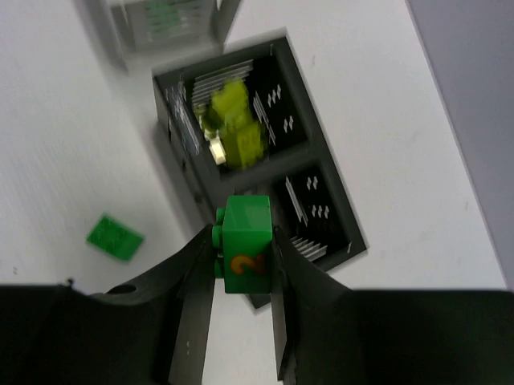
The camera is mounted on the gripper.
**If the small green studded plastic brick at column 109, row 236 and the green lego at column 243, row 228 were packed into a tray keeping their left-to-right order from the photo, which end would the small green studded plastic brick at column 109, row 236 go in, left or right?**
Left

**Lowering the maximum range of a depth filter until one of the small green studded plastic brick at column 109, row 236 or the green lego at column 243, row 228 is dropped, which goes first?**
The small green studded plastic brick

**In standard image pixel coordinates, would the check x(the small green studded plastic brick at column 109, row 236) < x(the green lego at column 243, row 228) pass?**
Yes

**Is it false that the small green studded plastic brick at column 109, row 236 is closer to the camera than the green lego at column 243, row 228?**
Yes

